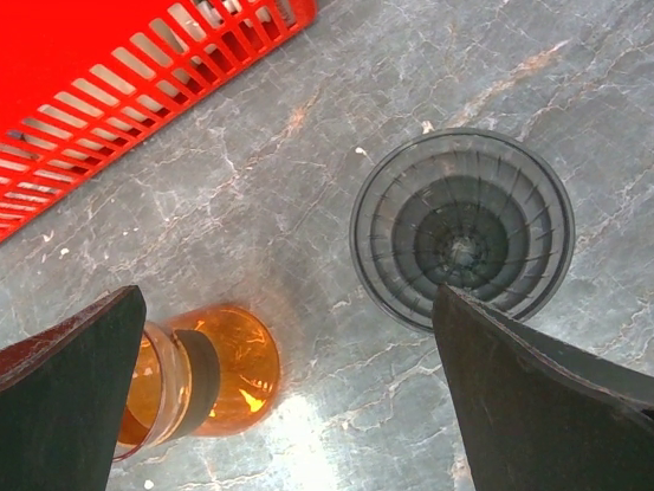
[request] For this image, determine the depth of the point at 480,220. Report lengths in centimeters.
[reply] 31 centimetres
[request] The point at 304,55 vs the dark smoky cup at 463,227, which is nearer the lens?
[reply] the dark smoky cup at 463,227
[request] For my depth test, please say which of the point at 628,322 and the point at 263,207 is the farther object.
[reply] the point at 263,207
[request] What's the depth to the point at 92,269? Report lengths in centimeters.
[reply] 41 centimetres
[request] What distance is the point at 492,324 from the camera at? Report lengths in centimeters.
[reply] 11 centimetres
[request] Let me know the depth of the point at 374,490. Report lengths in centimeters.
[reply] 32 centimetres
